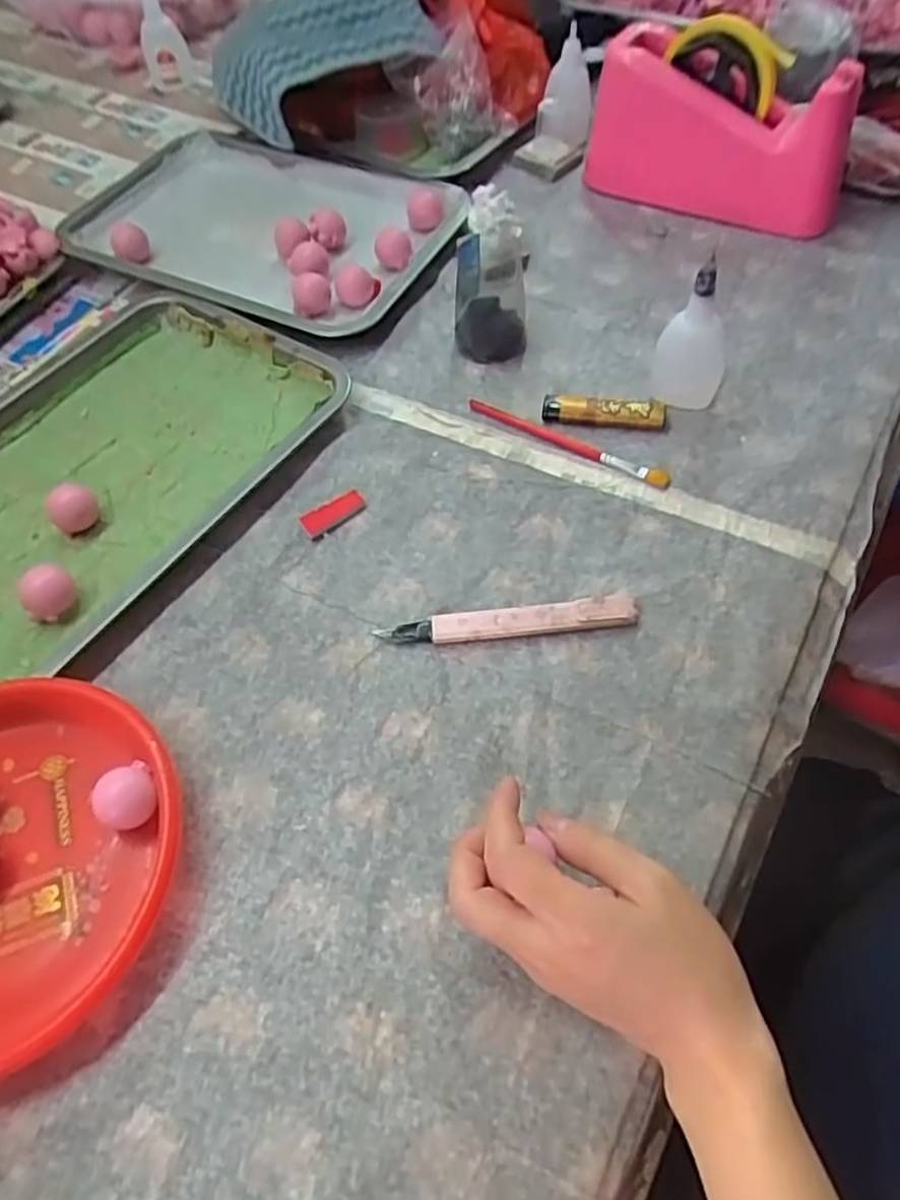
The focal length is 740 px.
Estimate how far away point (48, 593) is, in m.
0.412
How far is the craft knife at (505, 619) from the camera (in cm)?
40.6
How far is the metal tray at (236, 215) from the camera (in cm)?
61.3
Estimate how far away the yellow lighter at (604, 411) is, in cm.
48.2
